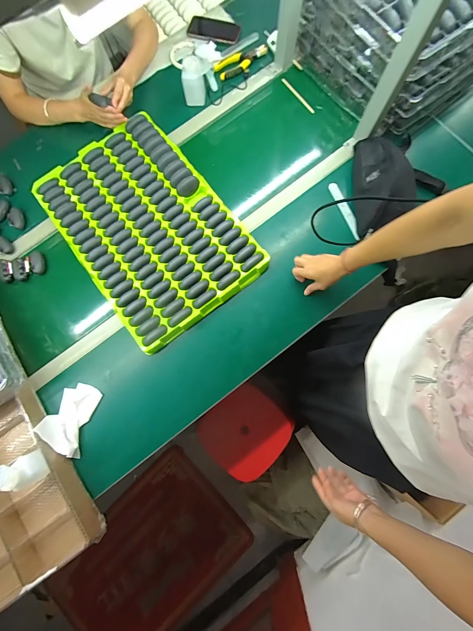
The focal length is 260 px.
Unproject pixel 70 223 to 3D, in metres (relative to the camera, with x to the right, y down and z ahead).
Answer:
(-0.443, -0.246, 0.693)

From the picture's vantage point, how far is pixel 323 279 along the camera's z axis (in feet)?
1.91

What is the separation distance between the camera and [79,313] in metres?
0.84

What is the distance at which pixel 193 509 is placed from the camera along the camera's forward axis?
1291 mm

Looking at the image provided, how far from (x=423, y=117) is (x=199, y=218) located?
678 mm

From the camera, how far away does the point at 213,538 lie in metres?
1.27

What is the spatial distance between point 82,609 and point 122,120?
1985 mm

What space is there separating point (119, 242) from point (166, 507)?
1.27 metres

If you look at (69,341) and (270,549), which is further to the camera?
(270,549)

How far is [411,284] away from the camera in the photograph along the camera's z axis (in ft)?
4.37

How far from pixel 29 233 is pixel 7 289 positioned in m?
0.17

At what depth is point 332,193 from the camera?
2.345ft

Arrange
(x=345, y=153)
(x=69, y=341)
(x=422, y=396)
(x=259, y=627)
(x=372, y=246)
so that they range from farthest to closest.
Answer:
(x=259, y=627) > (x=69, y=341) > (x=345, y=153) > (x=372, y=246) > (x=422, y=396)

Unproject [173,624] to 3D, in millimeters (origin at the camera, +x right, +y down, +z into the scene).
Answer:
(-287, 1410, 1189)

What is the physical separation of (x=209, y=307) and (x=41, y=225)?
0.53 meters

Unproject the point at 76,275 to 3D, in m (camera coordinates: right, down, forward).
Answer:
(-0.471, -0.117, 0.765)

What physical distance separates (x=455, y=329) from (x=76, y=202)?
0.85 meters

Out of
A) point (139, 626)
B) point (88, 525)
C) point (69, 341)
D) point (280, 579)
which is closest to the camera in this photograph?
point (88, 525)

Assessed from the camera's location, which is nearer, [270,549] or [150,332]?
[150,332]

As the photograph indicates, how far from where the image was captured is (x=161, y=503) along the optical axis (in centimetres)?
126.7

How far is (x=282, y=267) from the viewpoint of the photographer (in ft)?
2.23

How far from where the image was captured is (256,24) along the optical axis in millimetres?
820

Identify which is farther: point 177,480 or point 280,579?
point 177,480
